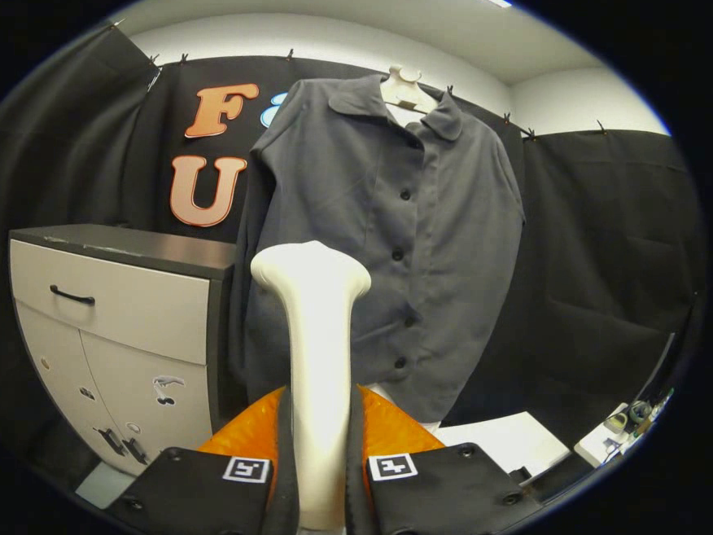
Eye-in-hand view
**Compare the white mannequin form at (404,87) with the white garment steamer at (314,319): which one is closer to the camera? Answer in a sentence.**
In the depth comparison of the white mannequin form at (404,87) and the white garment steamer at (314,319), the closer one is the white garment steamer.

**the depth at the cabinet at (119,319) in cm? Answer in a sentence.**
Seen from the camera, the cabinet at (119,319) lies at a depth of 26.7 cm.

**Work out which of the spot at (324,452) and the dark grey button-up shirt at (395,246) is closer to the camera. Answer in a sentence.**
Between the spot at (324,452) and the dark grey button-up shirt at (395,246), the one closer to the camera is the spot at (324,452).

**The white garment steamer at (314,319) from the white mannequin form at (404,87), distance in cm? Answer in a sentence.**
The segment joining the white garment steamer at (314,319) and the white mannequin form at (404,87) has a length of 50.4 cm.

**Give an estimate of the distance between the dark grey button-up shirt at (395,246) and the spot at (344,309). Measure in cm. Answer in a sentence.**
The Euclidean distance from the dark grey button-up shirt at (395,246) to the spot at (344,309) measures 22.7 cm.

